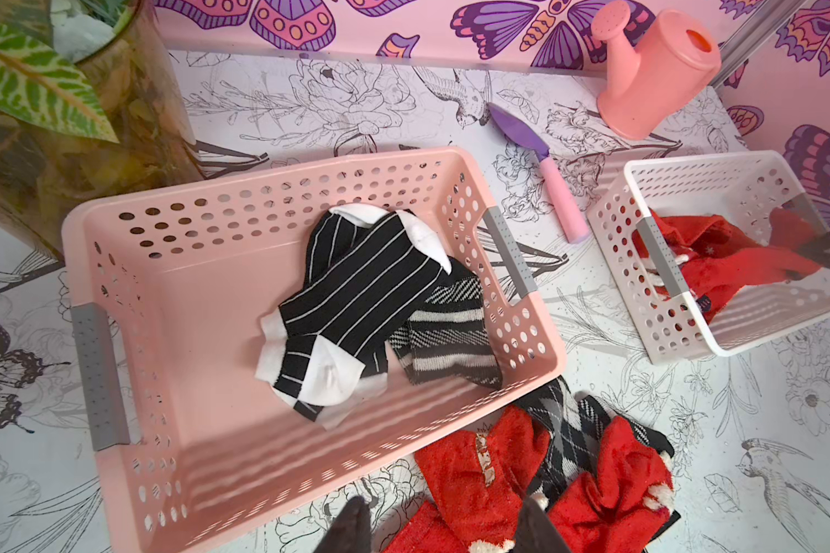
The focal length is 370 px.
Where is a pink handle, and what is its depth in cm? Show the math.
Position in the image: (571, 221)
Endpoints: (542, 160), (581, 240)
Size in pixels = √((581 - 542)² + (240 - 160)²) = 89 px
Actual size ≈ 10.3 cm
Depth = focal length · actual size / size in pixels = 370 · 10.3 / 89 = 42.8 cm
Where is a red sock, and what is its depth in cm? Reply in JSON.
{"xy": [608, 515], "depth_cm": 29.9}
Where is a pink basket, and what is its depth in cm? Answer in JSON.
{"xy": [184, 260], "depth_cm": 30.9}
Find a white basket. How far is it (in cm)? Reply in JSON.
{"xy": [737, 186], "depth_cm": 54.4}
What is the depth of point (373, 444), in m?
0.303
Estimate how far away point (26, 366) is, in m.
0.262
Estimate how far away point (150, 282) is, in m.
0.297
